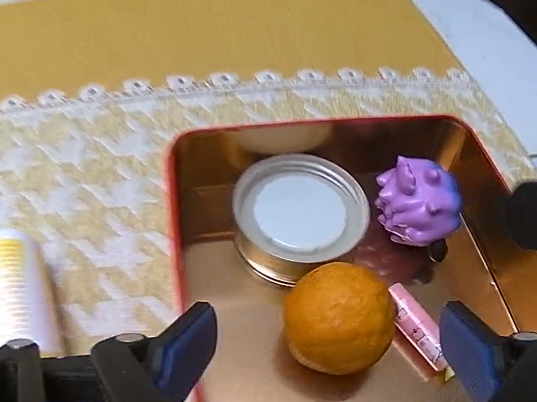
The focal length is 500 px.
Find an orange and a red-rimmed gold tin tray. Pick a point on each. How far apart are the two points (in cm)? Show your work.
Orange: at (339, 312), depth ≈ 21.8 cm
Red-rimmed gold tin tray: at (257, 400), depth ≈ 23.9 cm
Gap across the image ≈ 6.7 cm
Depth gap = 23.9 - 21.8 = 2.1 cm
Distance = sqrt(gap across the image^2 + depth gap^2) = sqrt(6.7^2 + 2.1^2) = 7.0 cm
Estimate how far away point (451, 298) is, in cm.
29.6
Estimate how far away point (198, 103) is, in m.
0.371
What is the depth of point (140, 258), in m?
0.281
